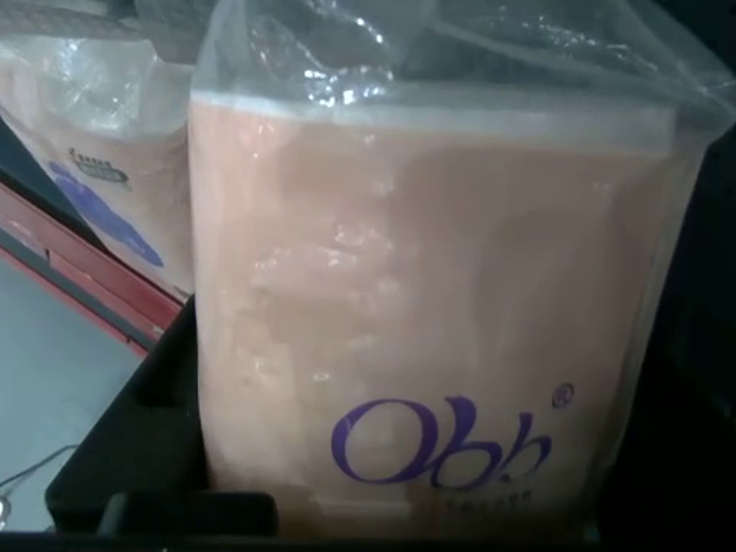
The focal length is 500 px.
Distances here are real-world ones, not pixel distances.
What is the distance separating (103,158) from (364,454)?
0.193 metres

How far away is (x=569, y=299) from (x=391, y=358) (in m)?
0.023

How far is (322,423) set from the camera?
65 millimetres

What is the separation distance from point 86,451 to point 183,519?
20 millimetres

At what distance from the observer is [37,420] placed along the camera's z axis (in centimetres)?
123.8

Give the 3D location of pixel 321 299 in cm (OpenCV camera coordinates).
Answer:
(-0.6, 0.3, 6.0)

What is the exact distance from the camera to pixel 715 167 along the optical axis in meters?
0.362

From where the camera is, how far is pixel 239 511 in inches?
2.55

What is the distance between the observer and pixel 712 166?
1.192 feet

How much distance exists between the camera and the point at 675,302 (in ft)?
1.204

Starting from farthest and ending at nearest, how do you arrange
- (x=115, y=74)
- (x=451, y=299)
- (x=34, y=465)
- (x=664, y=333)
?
(x=34, y=465), (x=664, y=333), (x=115, y=74), (x=451, y=299)

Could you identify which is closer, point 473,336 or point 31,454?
point 473,336

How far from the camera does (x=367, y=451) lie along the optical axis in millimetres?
66

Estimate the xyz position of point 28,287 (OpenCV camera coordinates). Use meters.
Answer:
(-0.952, 0.033, 1.362)

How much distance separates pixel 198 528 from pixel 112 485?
15mm

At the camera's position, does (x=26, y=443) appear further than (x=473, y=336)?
Yes

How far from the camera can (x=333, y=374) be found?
0.206 ft

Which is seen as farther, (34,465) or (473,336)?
(34,465)

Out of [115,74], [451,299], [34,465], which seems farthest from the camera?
[34,465]

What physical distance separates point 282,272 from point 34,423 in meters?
1.491

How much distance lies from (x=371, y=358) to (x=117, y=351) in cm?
141.6

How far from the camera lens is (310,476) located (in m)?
0.068

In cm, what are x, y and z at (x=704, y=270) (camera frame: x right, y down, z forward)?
(24.6, -0.4, 36.9)
